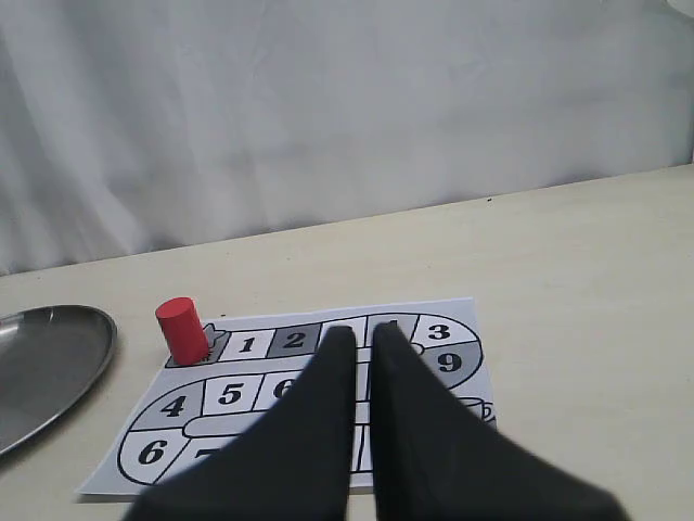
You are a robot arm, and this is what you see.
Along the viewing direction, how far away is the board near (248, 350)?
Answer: 50.6 cm
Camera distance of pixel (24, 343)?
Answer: 59.1 cm
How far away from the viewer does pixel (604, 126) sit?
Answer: 69.0 cm
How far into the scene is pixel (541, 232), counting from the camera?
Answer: 61.3 cm
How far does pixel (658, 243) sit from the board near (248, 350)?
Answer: 42.4 cm
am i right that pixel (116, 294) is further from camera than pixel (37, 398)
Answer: Yes
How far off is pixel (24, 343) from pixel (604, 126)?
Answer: 73.6 cm
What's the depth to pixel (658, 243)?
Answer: 54.9 cm
